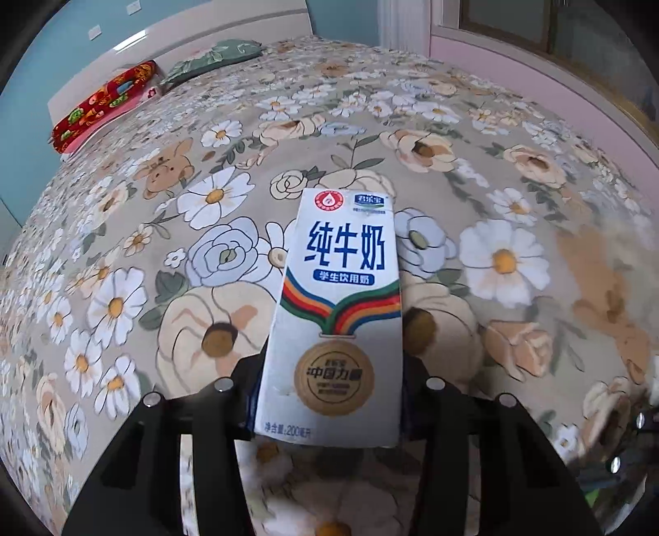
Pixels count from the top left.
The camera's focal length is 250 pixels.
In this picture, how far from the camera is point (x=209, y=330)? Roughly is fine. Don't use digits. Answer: Fourteen centimetres.
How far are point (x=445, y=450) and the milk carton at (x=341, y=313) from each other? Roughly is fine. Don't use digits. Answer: Six centimetres.
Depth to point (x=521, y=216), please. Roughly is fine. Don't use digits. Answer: Seventeen centimetres.
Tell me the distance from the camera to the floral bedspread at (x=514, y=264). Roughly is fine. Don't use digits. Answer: Fifteen centimetres.
